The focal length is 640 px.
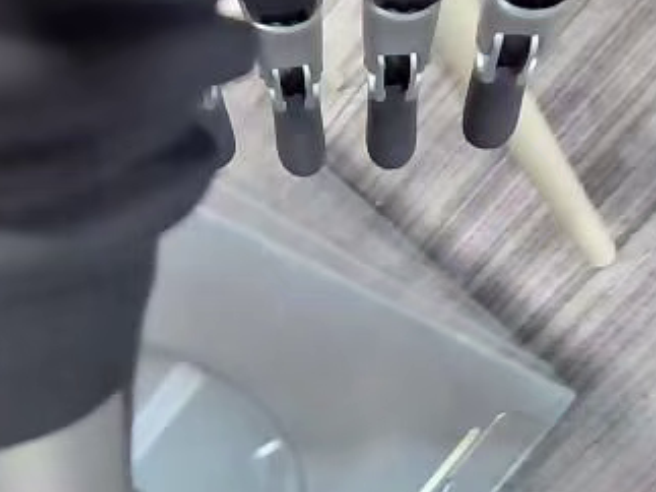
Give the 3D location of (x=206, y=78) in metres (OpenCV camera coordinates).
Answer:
(-0.012, -0.016, 0.061)

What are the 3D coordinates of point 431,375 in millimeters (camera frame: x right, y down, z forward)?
(56, 71, 351)

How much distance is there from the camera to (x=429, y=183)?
2.057ft

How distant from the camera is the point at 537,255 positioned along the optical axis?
54.9 centimetres

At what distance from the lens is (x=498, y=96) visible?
157 mm

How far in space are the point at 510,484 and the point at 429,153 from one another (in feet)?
1.016

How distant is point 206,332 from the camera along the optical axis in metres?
0.243

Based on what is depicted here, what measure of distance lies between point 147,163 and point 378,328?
25.4 cm

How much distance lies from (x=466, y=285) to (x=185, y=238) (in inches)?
15.62

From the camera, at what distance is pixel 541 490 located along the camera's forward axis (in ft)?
1.646

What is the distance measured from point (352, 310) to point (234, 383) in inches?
2.45

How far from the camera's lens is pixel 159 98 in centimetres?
5.6

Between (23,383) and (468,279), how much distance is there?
53.8 centimetres

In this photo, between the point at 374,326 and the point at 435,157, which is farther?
the point at 435,157

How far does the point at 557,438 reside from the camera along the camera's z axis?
0.505 metres

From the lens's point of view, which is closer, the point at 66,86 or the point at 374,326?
the point at 66,86

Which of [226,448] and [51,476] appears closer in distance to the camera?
[51,476]

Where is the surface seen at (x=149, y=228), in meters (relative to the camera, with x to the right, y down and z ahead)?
(-0.017, -0.002, 0.062)

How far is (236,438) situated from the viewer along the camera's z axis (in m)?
0.278

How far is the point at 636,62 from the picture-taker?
554 mm

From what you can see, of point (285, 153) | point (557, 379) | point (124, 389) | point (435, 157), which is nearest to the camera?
point (124, 389)

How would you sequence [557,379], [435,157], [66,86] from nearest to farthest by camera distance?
[66,86], [557,379], [435,157]

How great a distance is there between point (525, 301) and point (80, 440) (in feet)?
1.686
